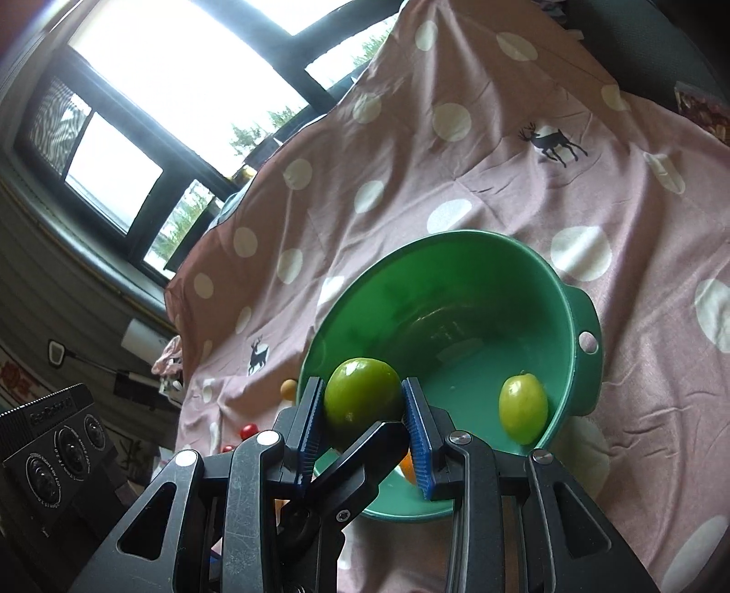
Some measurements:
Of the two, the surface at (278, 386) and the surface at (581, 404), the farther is the surface at (278, 386).
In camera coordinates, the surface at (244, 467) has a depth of 6.3 cm.
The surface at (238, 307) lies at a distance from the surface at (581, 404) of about 68.1 cm.
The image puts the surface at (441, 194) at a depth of 37.3 cm.
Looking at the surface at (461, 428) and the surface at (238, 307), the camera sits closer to the surface at (461, 428).
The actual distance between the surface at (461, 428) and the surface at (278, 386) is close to 25.9 cm.
